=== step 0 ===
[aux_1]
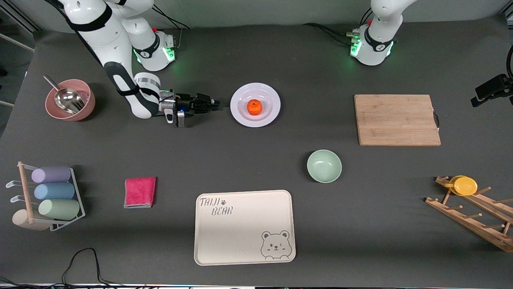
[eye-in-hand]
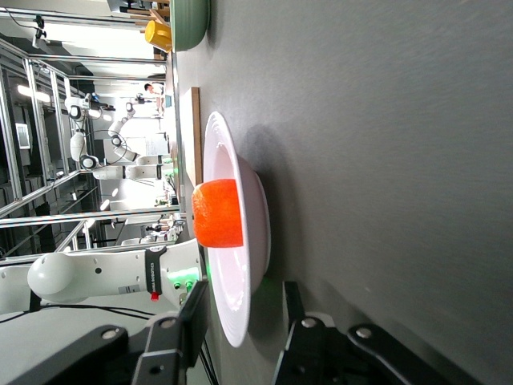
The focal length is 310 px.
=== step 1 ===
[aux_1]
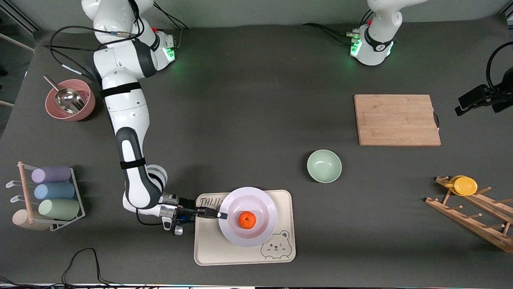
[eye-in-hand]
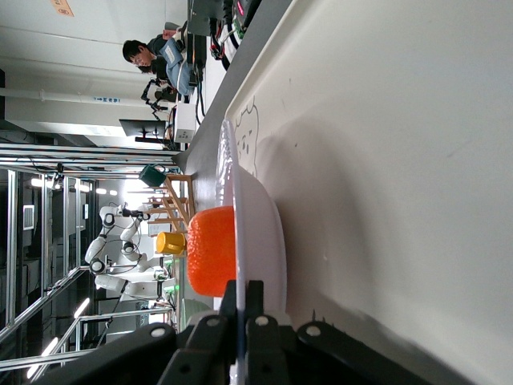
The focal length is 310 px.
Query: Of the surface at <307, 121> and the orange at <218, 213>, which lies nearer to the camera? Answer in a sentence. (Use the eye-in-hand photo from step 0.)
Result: Comparing the surface at <307, 121> with the orange at <218, 213>, the nearer to the camera is the surface at <307, 121>.
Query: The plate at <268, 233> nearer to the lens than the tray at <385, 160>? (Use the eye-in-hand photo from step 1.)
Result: no
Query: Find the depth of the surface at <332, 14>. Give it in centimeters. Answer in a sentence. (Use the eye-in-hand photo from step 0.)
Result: The surface at <332, 14> is at a depth of 14 cm.
